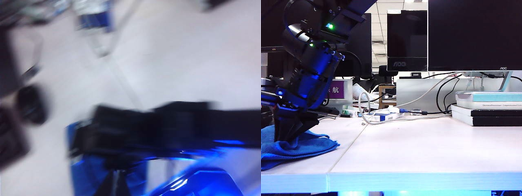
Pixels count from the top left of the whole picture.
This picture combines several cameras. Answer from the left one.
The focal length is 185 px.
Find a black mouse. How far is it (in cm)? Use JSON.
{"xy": [32, 104], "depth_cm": 43.7}
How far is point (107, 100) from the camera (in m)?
0.471
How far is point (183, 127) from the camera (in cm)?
19.4
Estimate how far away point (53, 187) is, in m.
0.406
